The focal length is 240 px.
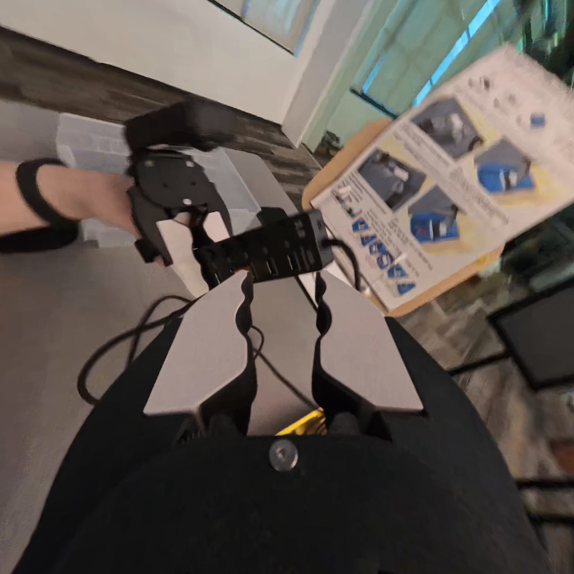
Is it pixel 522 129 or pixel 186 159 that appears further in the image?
pixel 522 129

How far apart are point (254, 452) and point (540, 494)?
2803 millimetres

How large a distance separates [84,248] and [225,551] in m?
0.478

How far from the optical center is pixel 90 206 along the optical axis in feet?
0.813

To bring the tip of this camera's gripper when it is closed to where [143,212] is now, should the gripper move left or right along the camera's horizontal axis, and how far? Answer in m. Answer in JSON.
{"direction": "left", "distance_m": 0.125}

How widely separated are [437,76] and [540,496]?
580.5 centimetres

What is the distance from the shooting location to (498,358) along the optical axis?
77.5cm

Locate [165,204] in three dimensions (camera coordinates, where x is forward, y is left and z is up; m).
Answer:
(0.222, 0.112, 0.076)

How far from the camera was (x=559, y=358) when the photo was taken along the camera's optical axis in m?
0.645

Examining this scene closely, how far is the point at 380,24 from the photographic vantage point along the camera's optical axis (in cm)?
258.0

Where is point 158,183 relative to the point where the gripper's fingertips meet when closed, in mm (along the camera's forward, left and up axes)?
(75, 116, 88)

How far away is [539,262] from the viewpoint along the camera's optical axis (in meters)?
4.822

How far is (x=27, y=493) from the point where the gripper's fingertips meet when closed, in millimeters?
329

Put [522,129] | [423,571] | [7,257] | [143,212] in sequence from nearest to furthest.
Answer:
[423,571] < [143,212] < [7,257] < [522,129]

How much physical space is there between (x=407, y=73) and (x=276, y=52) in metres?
2.551

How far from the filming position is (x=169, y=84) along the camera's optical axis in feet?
7.744

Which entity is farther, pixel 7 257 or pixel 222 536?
pixel 7 257

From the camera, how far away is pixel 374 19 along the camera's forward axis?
258.4cm

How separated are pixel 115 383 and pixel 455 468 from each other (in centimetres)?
8.8

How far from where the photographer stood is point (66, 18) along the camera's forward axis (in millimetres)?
1748

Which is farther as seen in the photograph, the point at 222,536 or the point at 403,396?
the point at 403,396

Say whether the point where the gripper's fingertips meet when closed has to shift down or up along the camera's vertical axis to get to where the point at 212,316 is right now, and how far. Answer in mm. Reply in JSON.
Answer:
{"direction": "down", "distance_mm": 18}

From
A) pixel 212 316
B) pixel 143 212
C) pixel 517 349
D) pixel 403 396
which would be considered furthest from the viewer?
pixel 517 349

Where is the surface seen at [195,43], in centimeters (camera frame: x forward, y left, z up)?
(221.2, 84.2, 223.4)

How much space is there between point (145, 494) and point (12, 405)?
0.349m

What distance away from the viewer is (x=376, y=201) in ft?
1.530

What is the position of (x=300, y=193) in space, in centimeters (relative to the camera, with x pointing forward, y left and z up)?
(253.4, -14.0, 98.3)
